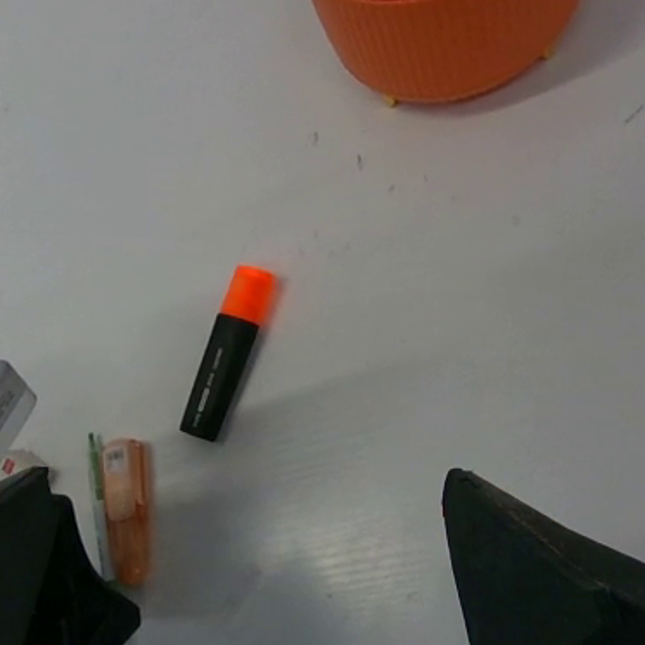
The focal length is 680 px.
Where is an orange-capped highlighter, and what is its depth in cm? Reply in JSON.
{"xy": [248, 301], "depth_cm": 39.4}
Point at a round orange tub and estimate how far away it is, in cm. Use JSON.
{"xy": [421, 45], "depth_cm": 33.8}
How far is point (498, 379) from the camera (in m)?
0.345
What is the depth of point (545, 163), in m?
0.365
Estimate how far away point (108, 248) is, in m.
0.463
